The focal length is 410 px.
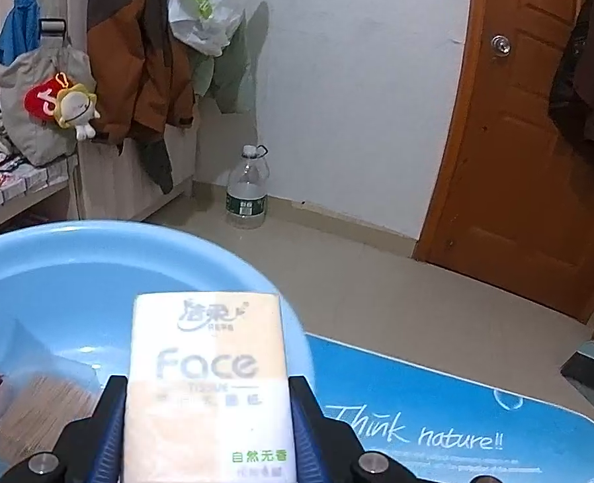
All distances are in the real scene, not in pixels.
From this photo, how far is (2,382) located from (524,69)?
1561 millimetres

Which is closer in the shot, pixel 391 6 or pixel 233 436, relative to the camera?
pixel 233 436

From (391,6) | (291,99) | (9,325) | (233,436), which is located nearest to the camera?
(233,436)

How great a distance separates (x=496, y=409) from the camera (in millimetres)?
303

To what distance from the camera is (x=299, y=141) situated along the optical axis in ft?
5.114

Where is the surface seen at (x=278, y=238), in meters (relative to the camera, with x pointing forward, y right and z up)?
(1.577, -0.073, 0.011)

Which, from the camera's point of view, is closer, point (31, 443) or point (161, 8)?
point (31, 443)

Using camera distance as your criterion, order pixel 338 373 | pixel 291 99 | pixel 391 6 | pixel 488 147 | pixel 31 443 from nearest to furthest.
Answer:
pixel 31 443
pixel 338 373
pixel 391 6
pixel 488 147
pixel 291 99

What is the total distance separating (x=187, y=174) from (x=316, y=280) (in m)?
0.730

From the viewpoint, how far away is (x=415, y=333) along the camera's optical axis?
1.242m

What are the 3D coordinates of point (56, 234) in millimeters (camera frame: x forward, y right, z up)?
(252, -170, 8)

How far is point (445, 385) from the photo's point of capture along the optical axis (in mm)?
319

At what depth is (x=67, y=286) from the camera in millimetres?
257

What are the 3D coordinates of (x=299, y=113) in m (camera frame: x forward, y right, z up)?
(1.506, 0.023, 0.489)

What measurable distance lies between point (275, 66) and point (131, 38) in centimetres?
70.2

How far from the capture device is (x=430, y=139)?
1.406m

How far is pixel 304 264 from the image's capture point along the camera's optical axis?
145.3 centimetres

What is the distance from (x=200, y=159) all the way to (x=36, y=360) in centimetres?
154.8

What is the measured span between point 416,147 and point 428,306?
1.862 feet

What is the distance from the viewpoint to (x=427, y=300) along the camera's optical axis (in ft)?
4.594

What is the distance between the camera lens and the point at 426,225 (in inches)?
60.71

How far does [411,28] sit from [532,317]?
1.154 metres

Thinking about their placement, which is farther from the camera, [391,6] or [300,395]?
[391,6]
